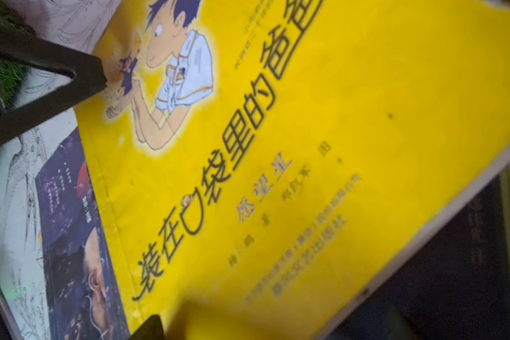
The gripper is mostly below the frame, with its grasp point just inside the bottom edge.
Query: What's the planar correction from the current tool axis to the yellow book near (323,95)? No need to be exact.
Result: 0.02 metres to the right, then 0.07 metres up
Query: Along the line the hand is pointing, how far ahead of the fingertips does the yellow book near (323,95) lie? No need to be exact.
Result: ~0.02 metres
